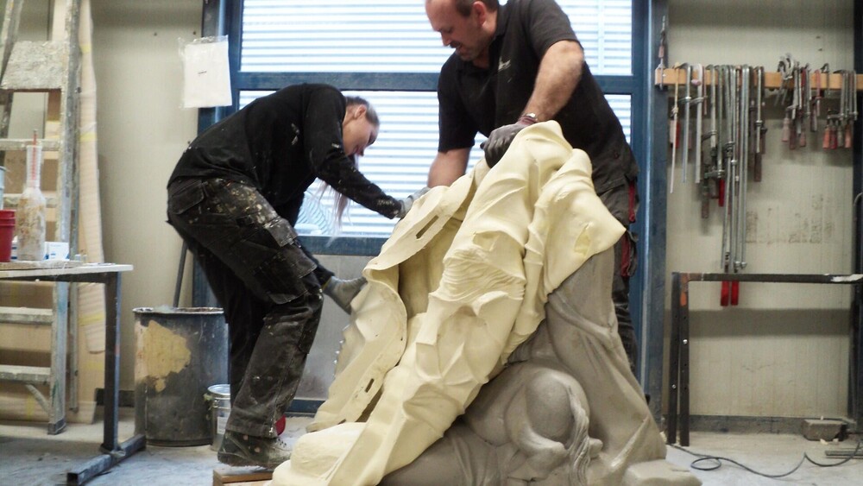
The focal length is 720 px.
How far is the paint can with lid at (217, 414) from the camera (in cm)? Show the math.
Edges: (212, 385), (217, 450)
Actual size ≈ 28.8 cm
Size in the image = √((217 - 212)² + (450 - 385)²) = 65 px
Depth = focal length × actual size / size in the image = 720 × 28.8 / 65 = 319.0 cm
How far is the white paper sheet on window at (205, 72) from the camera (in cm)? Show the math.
Edges: (206, 37), (206, 108)
Actual size ≈ 36.9 cm
Size in the image = 108 - 37 = 71 px
Depth = focal length × actual size / size in the image = 720 × 36.9 / 71 = 374.2 cm
